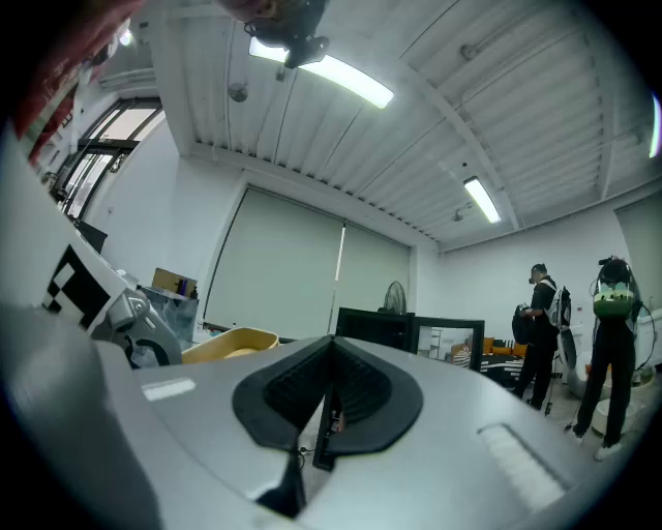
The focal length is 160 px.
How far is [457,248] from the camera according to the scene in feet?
10.267

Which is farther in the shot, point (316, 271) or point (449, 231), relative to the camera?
point (449, 231)

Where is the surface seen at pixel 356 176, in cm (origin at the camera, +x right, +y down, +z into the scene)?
(33.2, -124.9, 213.2)

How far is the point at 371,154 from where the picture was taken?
1.723m

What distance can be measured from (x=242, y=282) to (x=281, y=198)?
1403 millimetres

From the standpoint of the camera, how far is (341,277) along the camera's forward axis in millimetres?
2538

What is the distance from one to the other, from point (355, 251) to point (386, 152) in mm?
1613

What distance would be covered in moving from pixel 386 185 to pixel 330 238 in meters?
1.221

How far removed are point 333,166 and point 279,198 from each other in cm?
96.7

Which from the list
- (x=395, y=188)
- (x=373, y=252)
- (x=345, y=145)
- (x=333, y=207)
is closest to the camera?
(x=345, y=145)

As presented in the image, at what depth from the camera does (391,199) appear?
8.117 feet

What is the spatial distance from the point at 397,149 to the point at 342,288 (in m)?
2.116

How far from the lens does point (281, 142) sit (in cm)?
170.4

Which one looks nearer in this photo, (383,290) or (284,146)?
(284,146)

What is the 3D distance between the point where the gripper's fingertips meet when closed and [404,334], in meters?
0.729

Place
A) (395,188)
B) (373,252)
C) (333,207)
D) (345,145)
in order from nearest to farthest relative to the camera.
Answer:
1. (345,145)
2. (395,188)
3. (333,207)
4. (373,252)

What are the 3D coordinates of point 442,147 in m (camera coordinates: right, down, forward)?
(1.263, -1.324, 1.360)

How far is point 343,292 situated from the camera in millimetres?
2507

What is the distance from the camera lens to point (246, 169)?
193.4 cm

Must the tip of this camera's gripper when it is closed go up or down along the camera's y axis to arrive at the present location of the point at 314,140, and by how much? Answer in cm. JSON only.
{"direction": "up", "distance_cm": 151.7}

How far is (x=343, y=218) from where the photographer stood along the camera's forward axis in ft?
8.917

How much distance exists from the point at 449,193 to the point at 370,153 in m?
1.394

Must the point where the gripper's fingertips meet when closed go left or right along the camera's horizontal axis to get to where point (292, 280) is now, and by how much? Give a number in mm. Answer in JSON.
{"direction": "left", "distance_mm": 595}

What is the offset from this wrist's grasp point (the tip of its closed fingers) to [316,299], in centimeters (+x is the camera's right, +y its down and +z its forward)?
(-26.2, 53.1, 219.1)

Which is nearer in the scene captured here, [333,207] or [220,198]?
[220,198]

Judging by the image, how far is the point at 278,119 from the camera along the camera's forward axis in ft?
4.497

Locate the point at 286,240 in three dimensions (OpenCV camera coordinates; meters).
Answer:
(-0.712, -0.301, 2.252)
